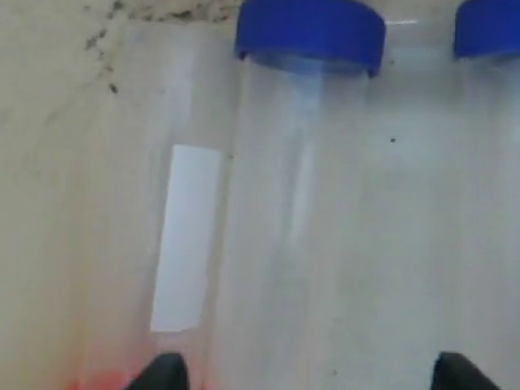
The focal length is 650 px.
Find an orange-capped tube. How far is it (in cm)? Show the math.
Position in the image: (177, 241)
Endpoints: (89, 228), (219, 241)
Apparent span = √((219 - 89)² + (241 - 228)²) = 131 px
Physical span ≈ 3.3 cm
Depth = focal length × physical span / apparent span = 650 × 3.3 / 131 = 16.4 cm
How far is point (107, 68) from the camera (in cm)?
16.1
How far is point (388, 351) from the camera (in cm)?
16.3
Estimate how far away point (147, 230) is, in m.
0.169
